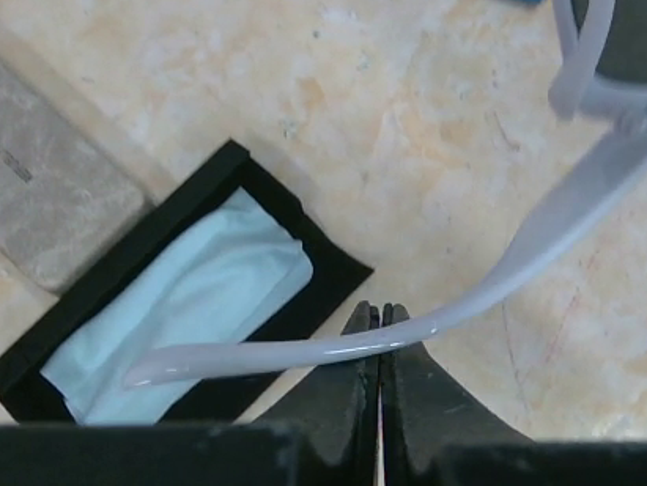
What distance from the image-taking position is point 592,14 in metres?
0.145

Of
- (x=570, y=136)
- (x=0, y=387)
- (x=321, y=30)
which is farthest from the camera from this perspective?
(x=321, y=30)

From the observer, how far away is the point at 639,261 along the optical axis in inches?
12.66

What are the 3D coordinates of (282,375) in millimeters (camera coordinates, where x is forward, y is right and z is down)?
(313, -20, 67)

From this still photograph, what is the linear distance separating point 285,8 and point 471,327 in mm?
215

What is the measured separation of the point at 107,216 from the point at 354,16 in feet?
0.601

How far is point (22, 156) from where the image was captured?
0.312m

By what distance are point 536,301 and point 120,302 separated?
8.44 inches

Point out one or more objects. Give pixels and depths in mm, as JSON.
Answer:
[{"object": "light-blue cloth", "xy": [191, 304], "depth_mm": 312}, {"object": "open black case", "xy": [238, 162], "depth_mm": 311}]

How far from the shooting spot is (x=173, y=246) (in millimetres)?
321

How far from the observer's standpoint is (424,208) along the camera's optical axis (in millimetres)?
334

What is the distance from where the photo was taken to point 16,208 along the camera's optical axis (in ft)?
1.001

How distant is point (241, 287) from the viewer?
312 millimetres

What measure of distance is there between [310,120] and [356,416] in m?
0.282

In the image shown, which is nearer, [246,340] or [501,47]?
[246,340]

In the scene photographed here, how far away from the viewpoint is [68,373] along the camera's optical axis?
30.9 centimetres

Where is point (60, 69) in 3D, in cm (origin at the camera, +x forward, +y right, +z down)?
(36.2, -14.9, -9.8)

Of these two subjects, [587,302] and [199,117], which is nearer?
[587,302]
